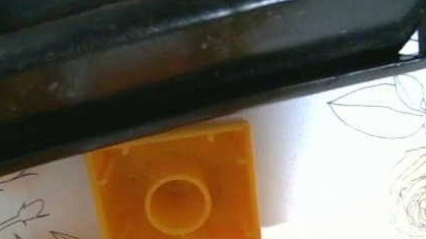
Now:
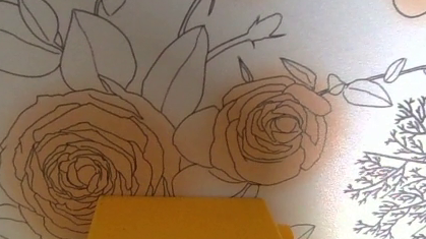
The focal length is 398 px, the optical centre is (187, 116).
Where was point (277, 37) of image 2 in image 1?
[42, 217]
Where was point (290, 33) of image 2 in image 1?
[53, 213]
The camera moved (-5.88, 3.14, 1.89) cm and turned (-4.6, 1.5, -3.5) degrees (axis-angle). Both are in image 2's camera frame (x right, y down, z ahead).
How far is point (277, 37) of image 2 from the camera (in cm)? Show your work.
In image 1: (42, 217)
Lens distortion: small
With the camera's turn undone = (42, 217) rotated by (4.6, -1.5, 3.5) degrees = (28, 175)
Shift in x = 28 - 277 = -249 px
Pixels from centre = 28 - 187 = -159 px
Depth = (focal length * move right - pixels from centre * move ahead) / shift = (398 * (-5.88) - (-159) * 1.89) / (-249) = (-2340.24 - (-300.51)) / (-249) = -2039.73 / (-249) = 8.2 cm
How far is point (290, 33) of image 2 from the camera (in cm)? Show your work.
In image 1: (53, 213)
Lens distortion: small
With the camera's turn undone = (53, 213) rotated by (4.6, -1.5, 3.5) degrees = (39, 172)
Shift in x = 39 - 290 = -251 px
Pixels from centre = 39 - 187 = -148 px
Depth = (focal length * move right - pixels from centre * move ahead) / shift = (398 * (-5.88) - (-148) * 1.89) / (-251) = (-2340.24 - (-279.72)) / (-251) = -2060.52 / (-251) = 8.2 cm
